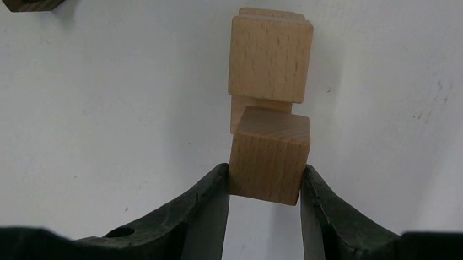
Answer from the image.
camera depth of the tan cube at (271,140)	5 inches
